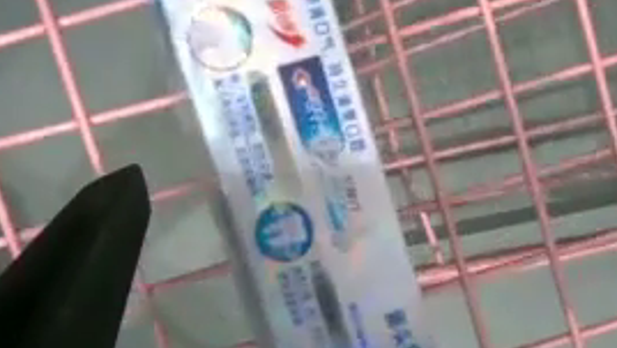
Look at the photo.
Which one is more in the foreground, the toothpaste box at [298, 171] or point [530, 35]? The toothpaste box at [298, 171] is nearer the lens.
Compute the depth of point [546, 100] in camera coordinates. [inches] Maybe 31.2 in.
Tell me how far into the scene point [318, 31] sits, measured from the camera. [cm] 15.5 cm.
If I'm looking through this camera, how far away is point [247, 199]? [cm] It's roughly 15.0 cm from the lens.
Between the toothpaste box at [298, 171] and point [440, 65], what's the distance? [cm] Looks like 65.1 cm.
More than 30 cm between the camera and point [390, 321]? no
